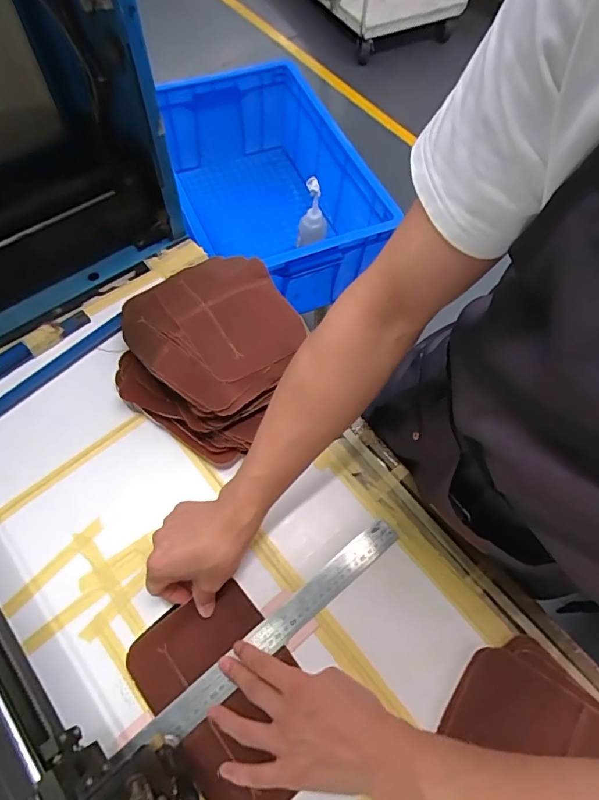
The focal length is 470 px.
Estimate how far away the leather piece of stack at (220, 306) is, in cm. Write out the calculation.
Edges: (194, 266), (265, 369)
Real span ≈ 15.4 cm
Span in the image = √((265 - 194)² + (369 - 266)²) = 125 px
Depth = focal length × real span / span in the image = 470 × 15.4 / 125 = 57.9 cm
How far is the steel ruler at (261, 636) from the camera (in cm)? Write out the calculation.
Edges: (118, 767), (383, 523)
Real span ≈ 36.7 cm
Span in the image = √((383 - 118)² + (767 - 523)²) = 360 px
Depth = focal length × real span / span in the image = 470 × 36.7 / 360 = 47.9 cm
